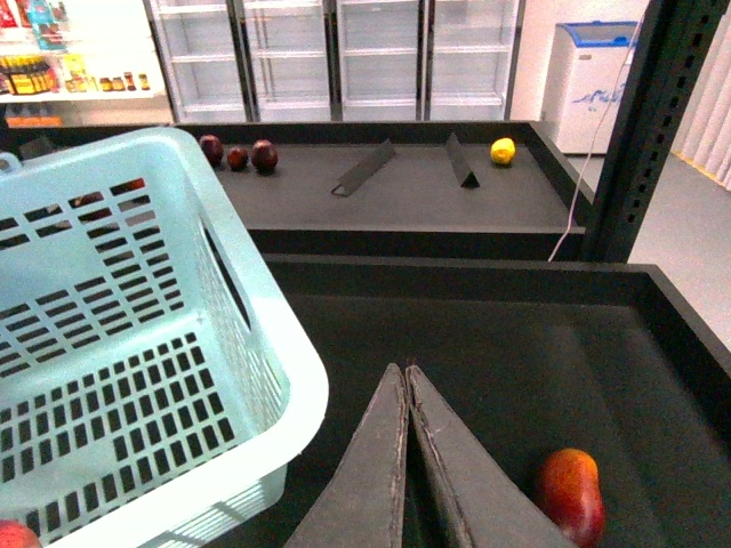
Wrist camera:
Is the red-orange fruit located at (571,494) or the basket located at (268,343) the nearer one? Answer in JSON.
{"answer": "basket"}
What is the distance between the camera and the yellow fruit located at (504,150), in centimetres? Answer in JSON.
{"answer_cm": 129.2}
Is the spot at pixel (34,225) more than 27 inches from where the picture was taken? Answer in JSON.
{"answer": false}
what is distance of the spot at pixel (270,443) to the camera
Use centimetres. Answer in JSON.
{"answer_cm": 18.2}
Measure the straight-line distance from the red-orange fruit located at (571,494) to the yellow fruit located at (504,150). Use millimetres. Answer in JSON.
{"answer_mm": 1046}
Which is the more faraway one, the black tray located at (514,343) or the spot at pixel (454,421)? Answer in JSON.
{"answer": "black tray located at (514,343)"}
